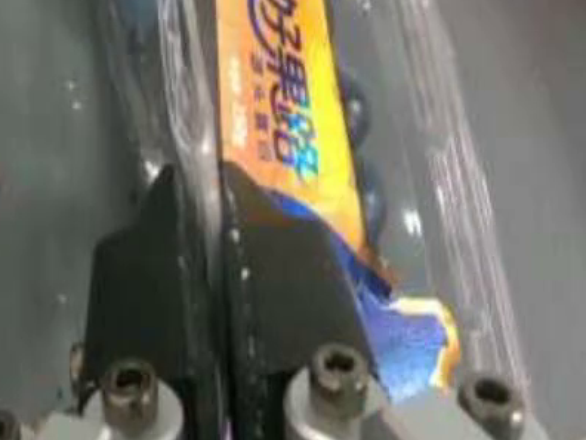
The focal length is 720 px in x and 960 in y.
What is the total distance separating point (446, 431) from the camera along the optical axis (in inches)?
3.48

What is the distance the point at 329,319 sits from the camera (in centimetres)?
11.3

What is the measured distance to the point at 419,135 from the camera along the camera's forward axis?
0.26 meters

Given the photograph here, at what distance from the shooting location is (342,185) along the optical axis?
17.7 cm

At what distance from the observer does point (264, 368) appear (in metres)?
0.10

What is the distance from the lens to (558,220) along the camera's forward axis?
296 millimetres

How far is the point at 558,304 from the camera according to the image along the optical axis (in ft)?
0.91

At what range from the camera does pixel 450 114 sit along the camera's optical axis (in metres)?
0.27

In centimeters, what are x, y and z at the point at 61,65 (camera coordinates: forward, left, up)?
(15.0, 5.0, 2.5)

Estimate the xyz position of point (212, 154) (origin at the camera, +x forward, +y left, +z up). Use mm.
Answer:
(145, 17, 10)

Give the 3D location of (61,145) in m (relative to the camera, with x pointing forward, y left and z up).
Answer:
(0.145, 0.048, 0.011)

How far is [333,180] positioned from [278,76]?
0.02 metres

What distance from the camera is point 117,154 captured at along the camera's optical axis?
15.5 centimetres
